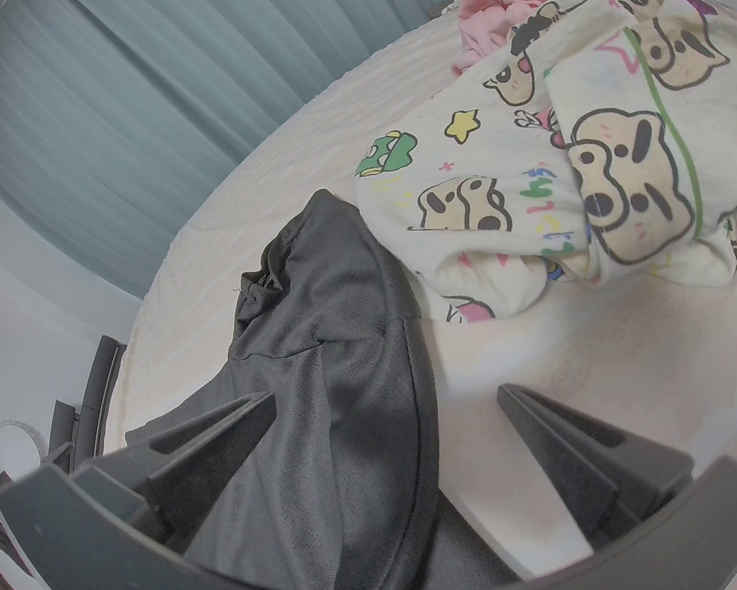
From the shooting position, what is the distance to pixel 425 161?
0.115m

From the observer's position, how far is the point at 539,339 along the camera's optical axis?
8.5 cm

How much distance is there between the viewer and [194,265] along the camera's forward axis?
0.474m

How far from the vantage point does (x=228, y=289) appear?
0.282m

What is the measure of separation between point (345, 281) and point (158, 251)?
2096 millimetres

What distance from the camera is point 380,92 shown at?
0.337 m

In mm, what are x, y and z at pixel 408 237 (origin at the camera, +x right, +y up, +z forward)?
(19, 27, 113)

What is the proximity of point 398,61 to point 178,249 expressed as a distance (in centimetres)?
95.4

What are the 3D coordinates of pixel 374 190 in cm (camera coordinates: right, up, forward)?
(0.3, 6.2, 13.7)

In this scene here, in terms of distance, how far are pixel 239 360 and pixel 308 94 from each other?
4.292 feet

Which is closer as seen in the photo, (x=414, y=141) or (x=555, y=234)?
(x=555, y=234)

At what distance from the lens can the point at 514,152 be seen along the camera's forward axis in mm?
82

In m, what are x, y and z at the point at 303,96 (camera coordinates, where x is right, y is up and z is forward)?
(-0.336, 0.969, 0.962)

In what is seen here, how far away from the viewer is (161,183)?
1122 mm

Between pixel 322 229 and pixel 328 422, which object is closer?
pixel 328 422

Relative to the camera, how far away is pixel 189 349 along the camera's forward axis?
0.283 meters

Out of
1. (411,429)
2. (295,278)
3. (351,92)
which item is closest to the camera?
(411,429)

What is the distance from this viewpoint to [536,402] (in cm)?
6.9

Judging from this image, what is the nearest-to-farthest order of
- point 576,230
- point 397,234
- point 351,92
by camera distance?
point 576,230, point 397,234, point 351,92

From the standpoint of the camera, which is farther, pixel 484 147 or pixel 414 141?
pixel 414 141

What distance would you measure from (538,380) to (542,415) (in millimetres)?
22

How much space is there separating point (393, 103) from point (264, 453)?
40.1cm

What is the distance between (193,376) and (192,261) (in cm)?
37.3
